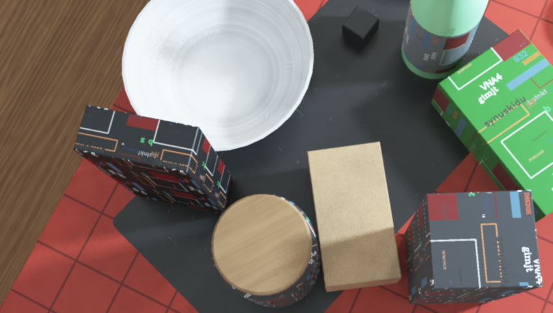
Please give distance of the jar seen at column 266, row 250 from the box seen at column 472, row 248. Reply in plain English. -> The distance from the jar seen at column 266, row 250 to the box seen at column 472, row 248 is 16.4cm.
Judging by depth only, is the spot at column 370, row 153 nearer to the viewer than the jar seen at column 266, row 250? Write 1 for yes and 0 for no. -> 0
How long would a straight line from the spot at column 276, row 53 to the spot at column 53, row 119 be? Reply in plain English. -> Between the spot at column 276, row 53 and the spot at column 53, row 119, the distance is 82.1cm.
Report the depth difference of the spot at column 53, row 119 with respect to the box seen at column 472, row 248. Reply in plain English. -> The spot at column 53, row 119 is farther from the camera than the box seen at column 472, row 248 by 93.0cm.
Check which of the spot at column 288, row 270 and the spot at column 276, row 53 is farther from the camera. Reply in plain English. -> Seen from the camera, of the spot at column 288, row 270 and the spot at column 276, row 53 the further one is the spot at column 276, row 53.
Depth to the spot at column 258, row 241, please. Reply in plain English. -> The z-distance from the camera to the spot at column 258, row 241 is 57.9cm.
